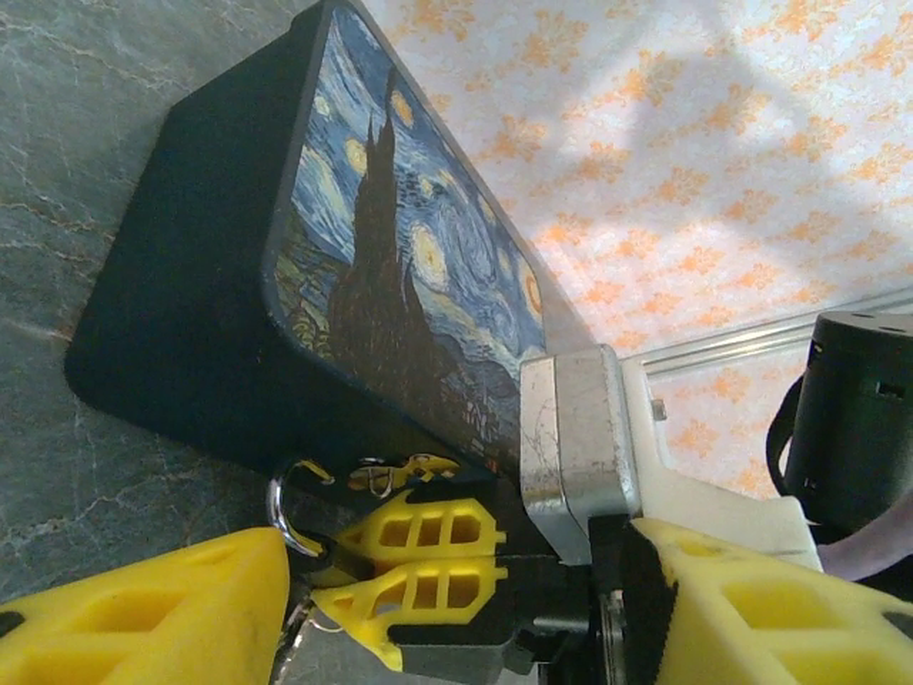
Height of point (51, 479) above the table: 0.0 in.
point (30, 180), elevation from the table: 0.0 in.
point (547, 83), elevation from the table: 3.2 in.
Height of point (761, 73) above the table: 9.6 in.
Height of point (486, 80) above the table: 1.4 in.
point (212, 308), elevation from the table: 2.3 in.
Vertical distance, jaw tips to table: 4.1 in.
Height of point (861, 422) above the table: 7.1 in.
